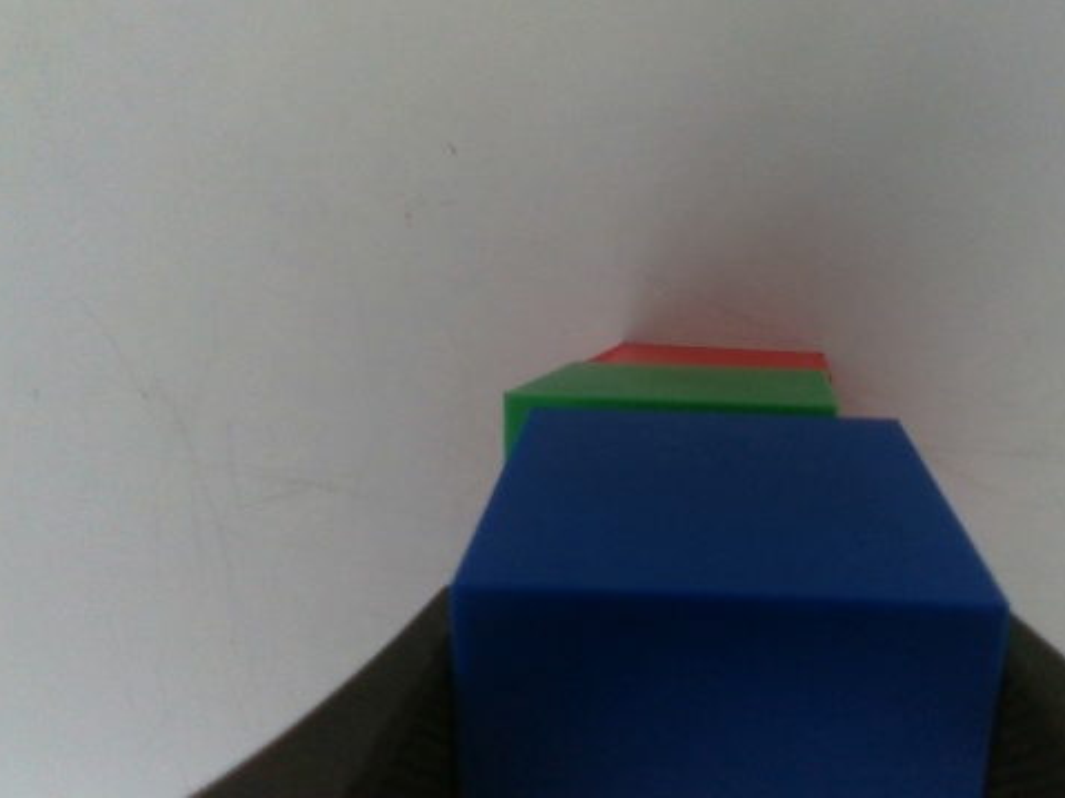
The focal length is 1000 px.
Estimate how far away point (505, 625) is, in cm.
9.5
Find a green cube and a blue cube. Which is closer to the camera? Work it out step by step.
Green cube: pixel (677, 396), depth ~ 16.3 cm
Blue cube: pixel (730, 610), depth ~ 9.7 cm
Compare the depths: 9.7 < 16.3
Answer: blue cube
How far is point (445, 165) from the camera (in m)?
0.235
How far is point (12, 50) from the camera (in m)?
0.239
